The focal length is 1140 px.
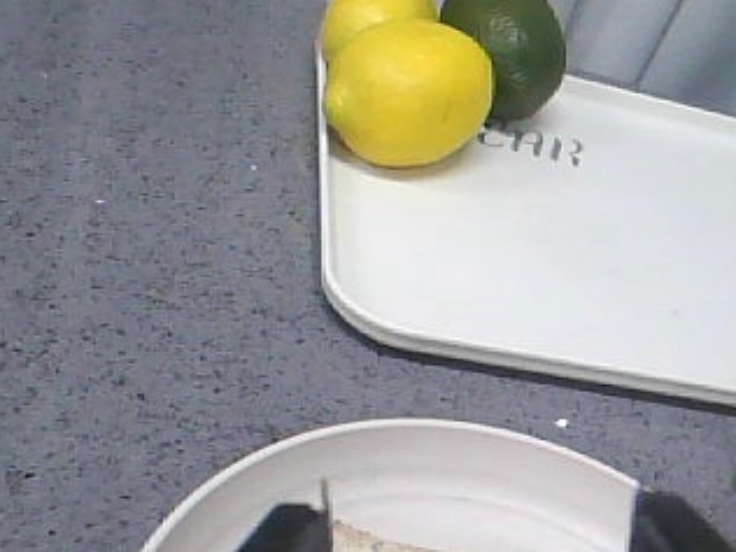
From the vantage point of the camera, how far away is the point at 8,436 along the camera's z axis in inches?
13.32

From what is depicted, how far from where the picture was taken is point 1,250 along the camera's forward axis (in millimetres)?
405

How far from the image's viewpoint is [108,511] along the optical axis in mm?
325

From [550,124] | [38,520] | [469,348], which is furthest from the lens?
[550,124]

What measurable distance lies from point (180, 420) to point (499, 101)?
266 millimetres

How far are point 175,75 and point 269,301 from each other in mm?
164

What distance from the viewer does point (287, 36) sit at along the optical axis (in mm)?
606

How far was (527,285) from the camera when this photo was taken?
1.540 ft

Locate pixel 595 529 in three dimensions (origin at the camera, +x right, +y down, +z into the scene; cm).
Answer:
(7.0, 7.8, 34.6)

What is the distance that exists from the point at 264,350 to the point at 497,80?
21.8 cm

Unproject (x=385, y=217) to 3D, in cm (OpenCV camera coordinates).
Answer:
(0.7, -2.4, 48.2)

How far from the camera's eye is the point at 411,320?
1.403 ft

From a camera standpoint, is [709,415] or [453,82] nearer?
[709,415]

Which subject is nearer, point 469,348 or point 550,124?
point 469,348

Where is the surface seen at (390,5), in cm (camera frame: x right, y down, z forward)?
(1.1, -12.5, 53.6)

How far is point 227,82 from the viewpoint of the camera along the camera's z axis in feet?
1.790

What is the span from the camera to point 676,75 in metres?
0.709

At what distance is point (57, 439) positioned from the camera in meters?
0.342

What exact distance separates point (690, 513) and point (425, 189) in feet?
1.336

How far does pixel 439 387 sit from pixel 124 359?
10.8cm

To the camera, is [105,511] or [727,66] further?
[727,66]

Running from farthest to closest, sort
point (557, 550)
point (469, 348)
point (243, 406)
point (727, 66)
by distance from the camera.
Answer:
point (727, 66) > point (469, 348) > point (243, 406) > point (557, 550)

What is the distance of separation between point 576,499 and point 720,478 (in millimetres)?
85
